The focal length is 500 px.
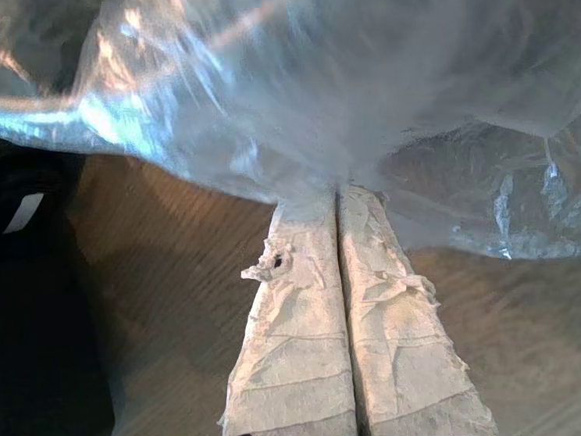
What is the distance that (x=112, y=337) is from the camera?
512mm

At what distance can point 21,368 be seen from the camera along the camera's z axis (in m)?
0.362

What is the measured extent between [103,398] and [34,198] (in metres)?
0.198

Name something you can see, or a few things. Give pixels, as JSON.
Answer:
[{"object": "trash bag", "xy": [334, 62]}]

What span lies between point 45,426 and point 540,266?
15.38 inches

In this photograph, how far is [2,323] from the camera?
358mm

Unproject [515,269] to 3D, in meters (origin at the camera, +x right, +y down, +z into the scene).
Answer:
(0.155, 0.036, 0.346)

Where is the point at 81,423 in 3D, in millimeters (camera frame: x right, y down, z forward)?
(-186, 183, 442)

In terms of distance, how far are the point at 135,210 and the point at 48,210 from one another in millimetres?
89

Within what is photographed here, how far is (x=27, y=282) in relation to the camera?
0.416 meters

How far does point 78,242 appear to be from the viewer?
515 millimetres

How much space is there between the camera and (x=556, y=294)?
1.106 feet

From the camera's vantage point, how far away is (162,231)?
459 mm

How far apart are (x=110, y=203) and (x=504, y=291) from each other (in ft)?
1.164

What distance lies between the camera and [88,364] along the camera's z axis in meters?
0.458

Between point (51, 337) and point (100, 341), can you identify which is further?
point (100, 341)
